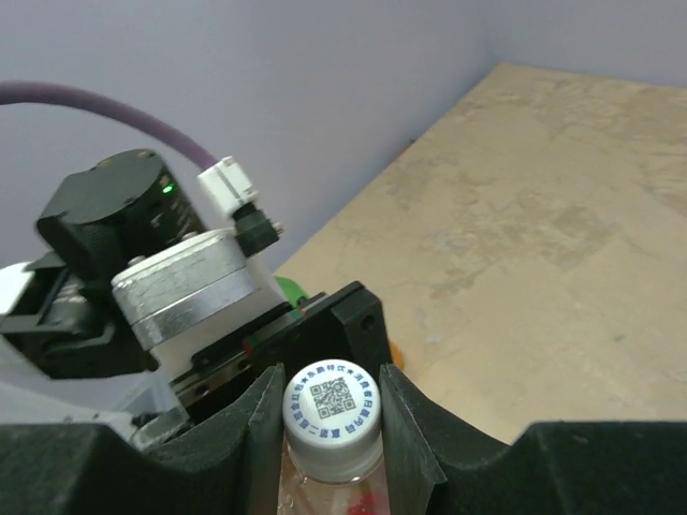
**Which is further off, pixel (660, 104) or pixel (244, 385)?**
Pixel (660, 104)

**Compute the depth of pixel (192, 90) in camera coordinates. Answer in centimeters. A rough figure will do.**
About 64cm

**Tell me the distance from the viewpoint to pixel (676, 185). Answer in centimeters. A rough figure will do.**
About 51cm

**Estimate the distance that separates pixel (675, 70) and pixel (676, 185). Answer in centimeters. A rough figure will do.**
About 18cm

**which is deeper pixel (483, 39) or pixel (590, 68)**
Pixel (483, 39)

